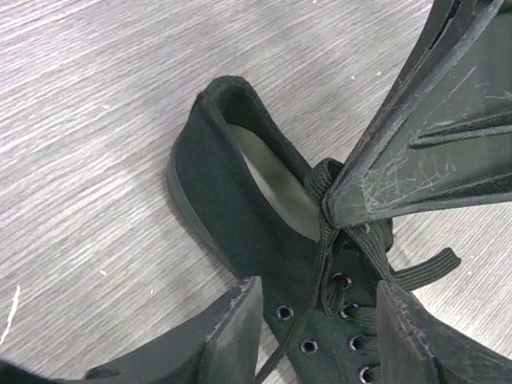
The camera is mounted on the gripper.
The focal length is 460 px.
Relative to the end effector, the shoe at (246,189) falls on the left.
